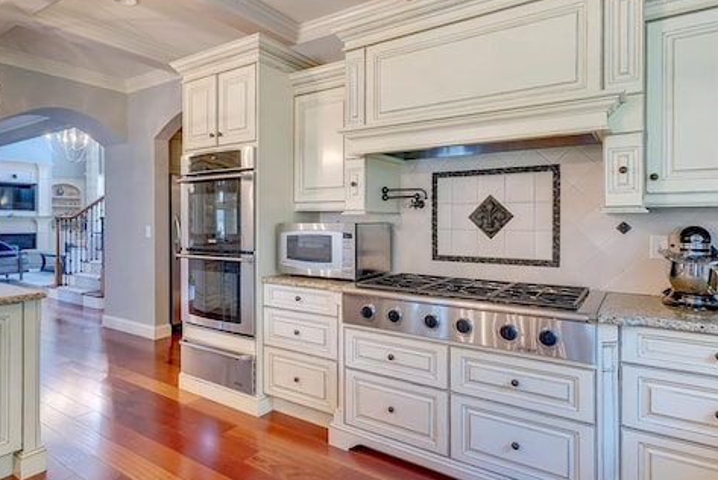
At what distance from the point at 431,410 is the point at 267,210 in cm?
162

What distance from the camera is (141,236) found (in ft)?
15.6

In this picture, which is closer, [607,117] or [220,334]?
[607,117]

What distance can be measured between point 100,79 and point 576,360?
501 cm

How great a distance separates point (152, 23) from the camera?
10.9ft

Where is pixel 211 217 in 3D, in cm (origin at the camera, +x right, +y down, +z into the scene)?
(-106, -16, 317)

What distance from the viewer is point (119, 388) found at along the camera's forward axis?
3.35 metres

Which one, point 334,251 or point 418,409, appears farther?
point 334,251

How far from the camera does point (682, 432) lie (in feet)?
5.96

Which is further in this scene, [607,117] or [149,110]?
[149,110]

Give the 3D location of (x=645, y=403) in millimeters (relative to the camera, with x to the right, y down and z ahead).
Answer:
(1118, 638, 1873)

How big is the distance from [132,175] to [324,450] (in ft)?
12.3

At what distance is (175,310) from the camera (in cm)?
501

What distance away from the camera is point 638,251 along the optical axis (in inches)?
95.3

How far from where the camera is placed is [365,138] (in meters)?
2.68

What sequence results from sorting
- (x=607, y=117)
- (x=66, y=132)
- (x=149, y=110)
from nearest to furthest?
(x=607, y=117)
(x=149, y=110)
(x=66, y=132)

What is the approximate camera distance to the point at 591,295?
2361mm

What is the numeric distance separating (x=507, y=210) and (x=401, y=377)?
1.16 meters

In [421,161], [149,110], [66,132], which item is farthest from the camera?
[66,132]

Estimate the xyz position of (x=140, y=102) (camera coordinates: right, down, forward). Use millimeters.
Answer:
(-2388, -1496, 4773)

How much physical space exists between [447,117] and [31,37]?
3.62 m

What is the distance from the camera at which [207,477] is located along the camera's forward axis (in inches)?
88.2

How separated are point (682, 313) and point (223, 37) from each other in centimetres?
344
